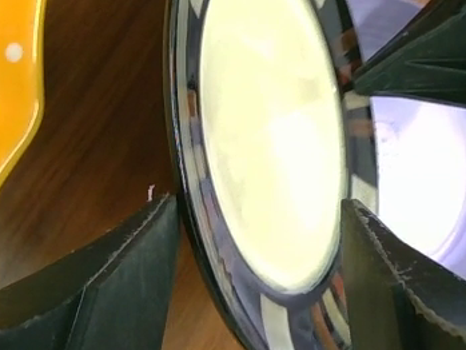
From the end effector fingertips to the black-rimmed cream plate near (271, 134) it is 0.106 m.
